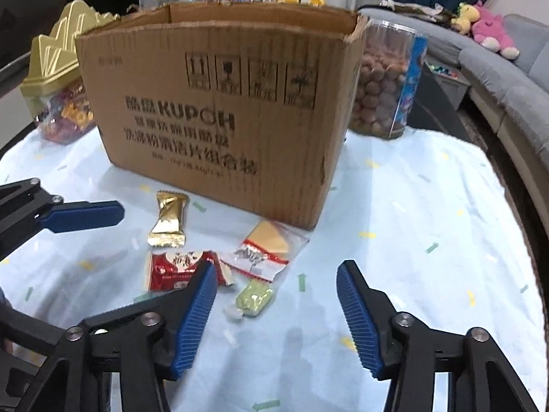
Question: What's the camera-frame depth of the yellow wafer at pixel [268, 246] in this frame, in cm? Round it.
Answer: Approximately 20 cm

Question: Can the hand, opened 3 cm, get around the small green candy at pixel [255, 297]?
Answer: Yes

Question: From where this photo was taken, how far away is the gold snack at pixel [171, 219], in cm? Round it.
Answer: Approximately 21 cm

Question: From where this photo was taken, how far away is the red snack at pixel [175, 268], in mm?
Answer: Approximately 170 mm

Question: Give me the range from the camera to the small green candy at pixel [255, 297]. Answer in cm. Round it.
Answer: Approximately 17 cm

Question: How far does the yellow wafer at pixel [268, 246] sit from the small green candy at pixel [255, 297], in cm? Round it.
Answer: Approximately 4 cm

